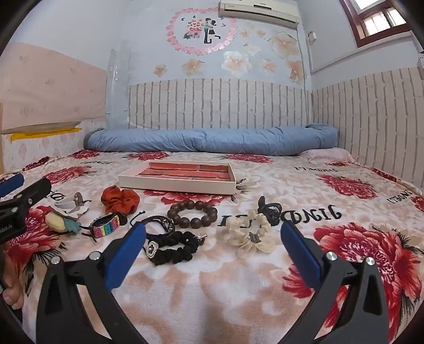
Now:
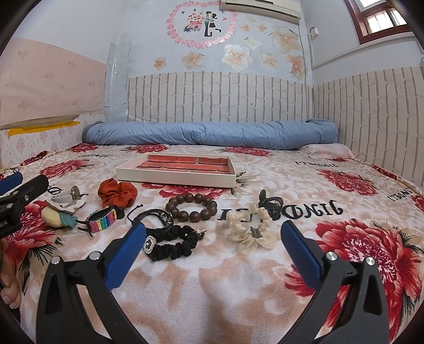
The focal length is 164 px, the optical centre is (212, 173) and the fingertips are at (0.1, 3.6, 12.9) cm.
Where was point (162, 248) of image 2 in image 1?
[164, 253]
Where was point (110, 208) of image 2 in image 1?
[113, 214]
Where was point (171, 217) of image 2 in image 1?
[172, 223]
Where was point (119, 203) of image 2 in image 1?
[122, 209]
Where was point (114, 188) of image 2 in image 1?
[116, 195]
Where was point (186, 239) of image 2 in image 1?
[187, 244]
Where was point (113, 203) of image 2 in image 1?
[116, 210]
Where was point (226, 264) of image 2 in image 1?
[226, 268]
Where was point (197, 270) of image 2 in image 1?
[198, 273]
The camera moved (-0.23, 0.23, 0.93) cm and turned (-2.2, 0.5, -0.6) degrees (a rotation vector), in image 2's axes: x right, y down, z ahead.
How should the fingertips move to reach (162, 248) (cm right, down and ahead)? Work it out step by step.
Same point in image 1: (164, 253)
Lens distortion: too large to triangulate
Depth ~ 16.1 cm
Right of the camera ~ -5.6 cm
Down from the camera ~ 8.3 cm
From the fingertips = (right, down, depth) - fingertips = (-5.6, 8.3, 16.1) - (0.1, 3.6, 12.9) = (-5.7, 4.7, 3.2) cm
If I closed now, would that point be between the fingertips? no
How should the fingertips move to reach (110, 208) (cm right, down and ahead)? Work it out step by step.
Same point in image 1: (113, 214)
Lens distortion: too large to triangulate
Depth ~ 24.3 cm
Right of the camera ~ -18.1 cm
Down from the camera ~ 6.1 cm
From the fingertips = (right, down, depth) - fingertips = (-18.1, 6.1, 24.3) - (0.1, 3.6, 12.9) = (-18.2, 2.5, 11.4) cm
If I closed now, would that point be between the fingertips? no
